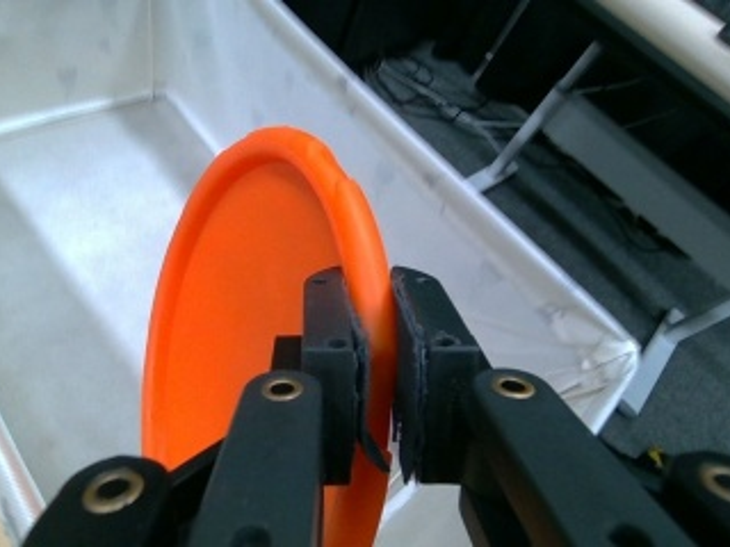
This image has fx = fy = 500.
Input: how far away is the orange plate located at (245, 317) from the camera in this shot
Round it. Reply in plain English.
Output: That's 19 centimeters.
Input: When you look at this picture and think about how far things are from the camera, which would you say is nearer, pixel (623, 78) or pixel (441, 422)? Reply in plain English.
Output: The nearer one is pixel (441, 422).
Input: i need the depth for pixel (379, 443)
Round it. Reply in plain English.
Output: 9 centimeters.
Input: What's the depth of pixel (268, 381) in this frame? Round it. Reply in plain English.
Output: Maybe 7 centimeters.
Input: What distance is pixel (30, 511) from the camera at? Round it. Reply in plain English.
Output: Estimated at 14 centimeters.
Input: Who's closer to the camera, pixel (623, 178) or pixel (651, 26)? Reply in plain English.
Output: Should be pixel (651, 26).
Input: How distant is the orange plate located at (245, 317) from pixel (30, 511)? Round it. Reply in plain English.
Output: It comes to 9 centimeters.
